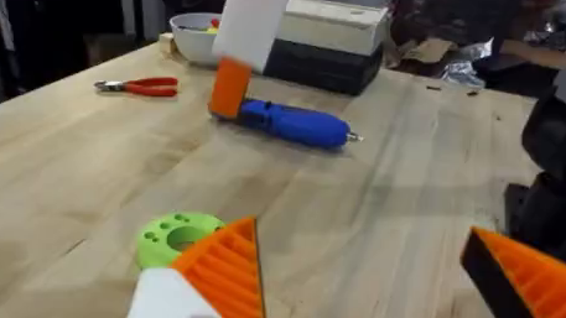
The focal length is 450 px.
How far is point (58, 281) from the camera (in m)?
0.385
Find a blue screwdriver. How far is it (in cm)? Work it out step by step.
Position in the image: (309, 128)
Opposite edges: (296, 142), (302, 110)
Size in the image = sqrt((302 - 296)^2 + (142 - 110)^2) = 33 px
Physical size ≈ 4.4 cm
Depth = focal length * physical size / size in the image = 450 * 4.4 / 33 = 60.0 cm
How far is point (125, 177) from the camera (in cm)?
52.6
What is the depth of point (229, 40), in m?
0.287
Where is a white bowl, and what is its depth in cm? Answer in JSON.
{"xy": [193, 41], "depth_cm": 80.7}
